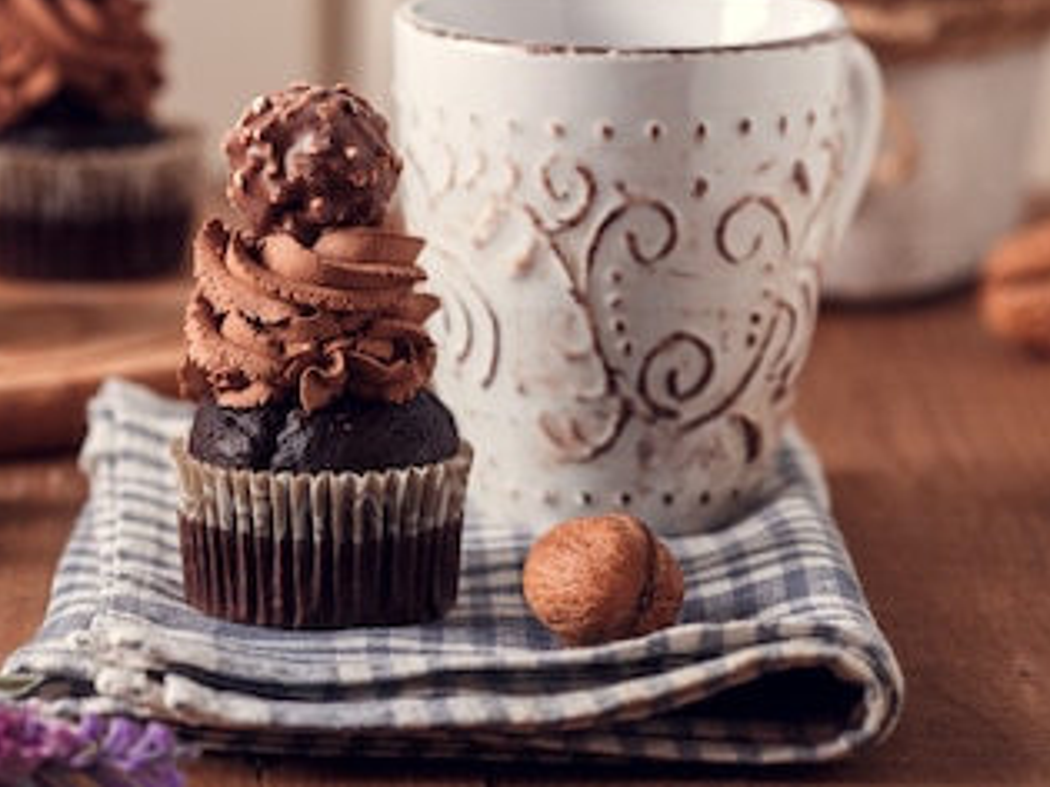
Find out if the chocolate cupcake at <318, 385> is farther than 230 cm from the camera nope
Is distance camera to the white ceramic mug at <628, 225> smaller than 60 cm? nope
Checking: how far is the surface at <81, 148> from my camera right now? Report lengths in cm. Number only. 118.5
Depth to the blue checkered napkin at <481, 655>, please. Report lengths in cm. Number only. 92.2
What depth would a depth sensor at the camera report for the surface at <581, 285>? Report lengths in cm. Number only. 98.8
